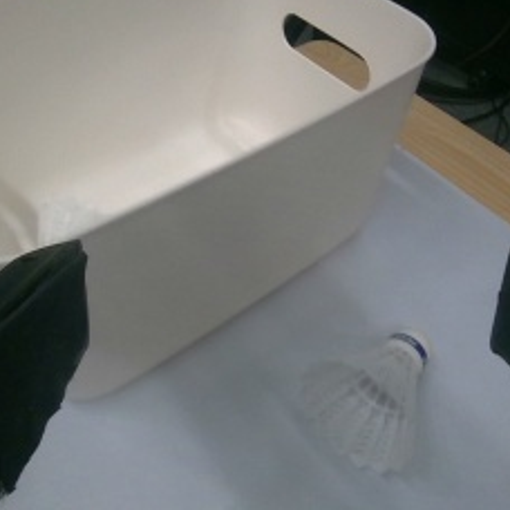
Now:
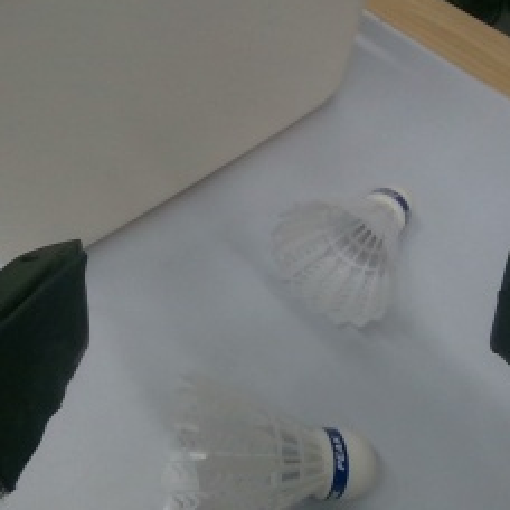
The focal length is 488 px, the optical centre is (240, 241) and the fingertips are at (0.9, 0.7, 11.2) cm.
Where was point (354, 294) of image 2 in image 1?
[375, 436]
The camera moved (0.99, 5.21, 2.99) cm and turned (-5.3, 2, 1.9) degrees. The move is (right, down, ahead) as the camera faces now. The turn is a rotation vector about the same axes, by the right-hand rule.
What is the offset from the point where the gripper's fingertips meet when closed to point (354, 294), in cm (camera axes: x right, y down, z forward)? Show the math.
Same point in image 1: (375, 436)
Lens distortion: small
With the camera's turn undone = (375, 436) rotated by (5.3, -2, -1.9) degrees = (358, 380)
Shift in y = 380 − 294 = 86 px
Pixels from centre = 380 − 241 = 139 px
Depth = (focal length × move down − pixels from centre × move ahead) / shift = (488 × 5.21 − 139 × 2.99) / 86 = (2542.48 − 415.61) / 86 = 2126.87 / 86 = 24.7 cm
Right of the camera = (x − centre x) × depth / focal length = (354 − 240) × 24.7 / 488 = 5.8 cm
Down from the camera = (y − centre y) × depth / focal length = (294 − 241) × 24.7 / 488 = 2.7 cm
From the fingertips = (right, down, depth) − fingertips = (5.8, 2.7, 24.7) − (0.9, 0.7, 11.2) = (4.9, 2.0, 13.5) cm
Is that point where the fingertips would close? no
